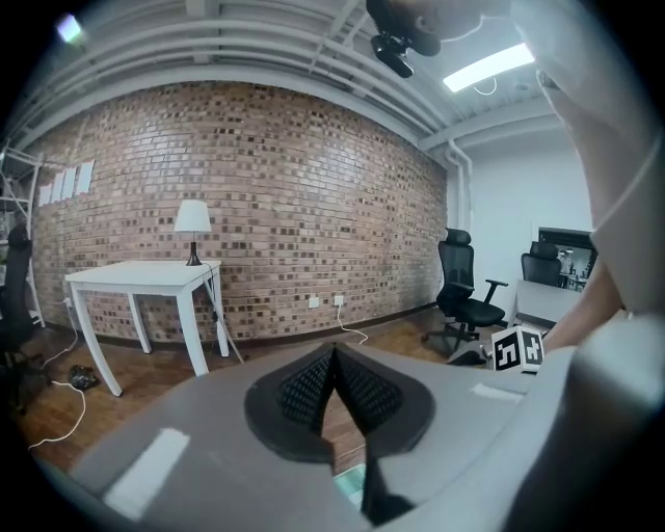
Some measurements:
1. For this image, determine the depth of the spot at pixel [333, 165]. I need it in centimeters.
Maybe 128.1 cm.
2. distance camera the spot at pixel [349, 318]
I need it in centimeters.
Maybe 157.4 cm.
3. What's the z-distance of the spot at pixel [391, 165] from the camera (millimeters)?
Approximately 1564 mm.
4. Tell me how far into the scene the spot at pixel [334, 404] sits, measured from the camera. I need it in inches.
About 28.9 in from the camera.
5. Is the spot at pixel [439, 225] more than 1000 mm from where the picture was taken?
Yes.
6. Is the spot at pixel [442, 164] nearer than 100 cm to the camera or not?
No.
